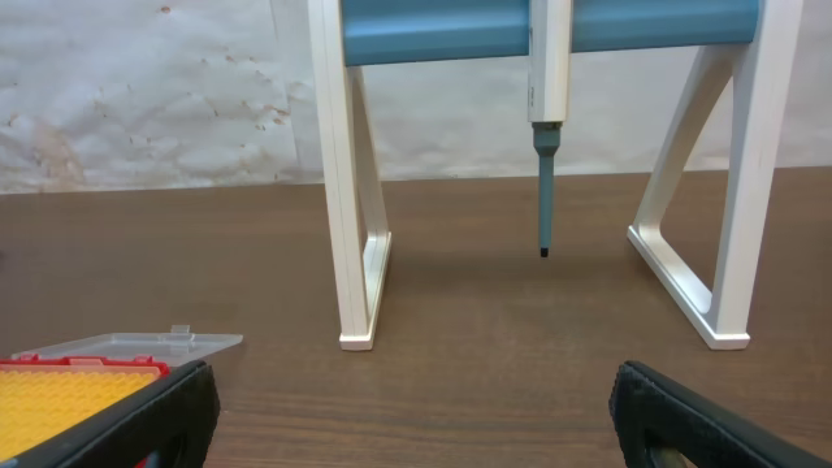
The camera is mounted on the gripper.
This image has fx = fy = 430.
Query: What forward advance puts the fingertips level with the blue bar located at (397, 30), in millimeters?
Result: Moving straight along its axis, the tool tip reaches the level of the blue bar located at (397, 30) after 235 mm.
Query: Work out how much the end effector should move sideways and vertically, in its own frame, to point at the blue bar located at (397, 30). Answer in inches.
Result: Aligning the claw with the blue bar located at (397, 30) in the gripper frame takes 0.6 in left and 2.4 in up.
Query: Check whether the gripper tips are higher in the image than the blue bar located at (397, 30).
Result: No.
